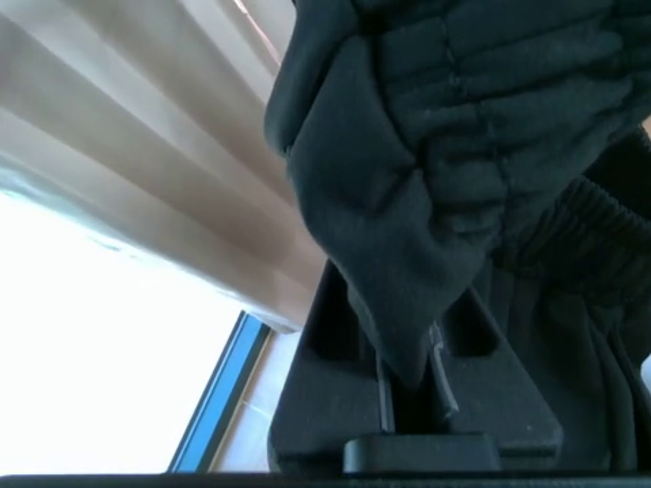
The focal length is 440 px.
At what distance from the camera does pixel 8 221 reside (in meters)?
0.876

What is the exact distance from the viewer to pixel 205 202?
964 millimetres

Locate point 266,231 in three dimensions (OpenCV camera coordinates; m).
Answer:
(-0.146, -0.032, 1.124)

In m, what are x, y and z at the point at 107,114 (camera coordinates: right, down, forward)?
(-0.375, -0.224, 0.787)

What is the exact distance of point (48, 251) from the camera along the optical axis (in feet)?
3.126

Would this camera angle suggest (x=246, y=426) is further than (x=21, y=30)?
Yes

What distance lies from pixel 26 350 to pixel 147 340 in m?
0.289

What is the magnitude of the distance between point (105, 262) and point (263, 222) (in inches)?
14.75

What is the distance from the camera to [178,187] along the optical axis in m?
0.918

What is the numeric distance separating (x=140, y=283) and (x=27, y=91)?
567mm

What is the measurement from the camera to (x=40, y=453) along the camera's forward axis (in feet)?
3.658

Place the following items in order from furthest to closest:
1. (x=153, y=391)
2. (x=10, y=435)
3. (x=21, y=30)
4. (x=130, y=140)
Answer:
(x=153, y=391)
(x=10, y=435)
(x=130, y=140)
(x=21, y=30)

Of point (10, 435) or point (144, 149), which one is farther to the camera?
point (10, 435)

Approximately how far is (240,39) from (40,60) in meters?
0.340

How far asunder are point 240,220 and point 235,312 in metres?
0.510

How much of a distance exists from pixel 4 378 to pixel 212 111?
2.437 feet

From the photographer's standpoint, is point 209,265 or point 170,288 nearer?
point 209,265

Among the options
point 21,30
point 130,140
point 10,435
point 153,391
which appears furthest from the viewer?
point 153,391

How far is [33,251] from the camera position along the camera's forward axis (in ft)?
3.051

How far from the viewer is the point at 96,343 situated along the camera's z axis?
3.733 ft

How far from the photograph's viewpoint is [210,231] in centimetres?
100.6

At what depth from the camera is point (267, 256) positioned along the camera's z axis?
117.1cm

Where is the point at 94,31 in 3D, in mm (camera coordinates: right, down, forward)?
(-365, -336, 720)
